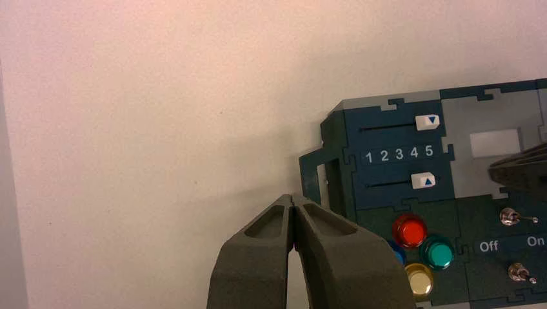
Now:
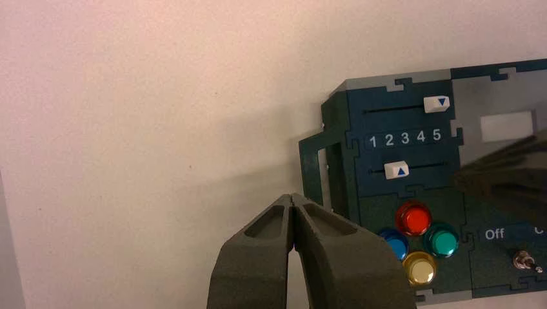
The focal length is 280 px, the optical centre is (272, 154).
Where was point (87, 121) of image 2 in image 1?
[99, 139]
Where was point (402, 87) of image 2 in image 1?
[395, 106]
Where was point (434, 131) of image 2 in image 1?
[426, 147]
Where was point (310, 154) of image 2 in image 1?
[310, 169]
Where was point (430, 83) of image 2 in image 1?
[421, 103]
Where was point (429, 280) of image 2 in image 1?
[427, 291]
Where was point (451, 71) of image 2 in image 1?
[440, 91]
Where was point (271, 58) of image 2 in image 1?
[273, 81]
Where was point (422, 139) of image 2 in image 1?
[415, 155]
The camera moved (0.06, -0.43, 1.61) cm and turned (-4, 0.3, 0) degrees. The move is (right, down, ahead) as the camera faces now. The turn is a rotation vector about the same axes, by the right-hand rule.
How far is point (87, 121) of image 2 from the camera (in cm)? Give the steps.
In image 1: (99, 139)
Lens distortion: small
Without the rotation = (99, 139) rotated by (4, -0.3, 0) degrees = (96, 119)
Disparity in x = 96 − 87 = 9 px, too small to triangulate
Estimated depth ≈ 33.7 cm
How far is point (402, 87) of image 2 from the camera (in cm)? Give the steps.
In image 1: (395, 106)
Lens distortion: small
Without the rotation = (395, 106) rotated by (4, -0.3, 0) degrees = (395, 86)
Disparity in x = 395 − 402 = -7 px, too small to triangulate
Estimated depth ≈ 25.6 cm
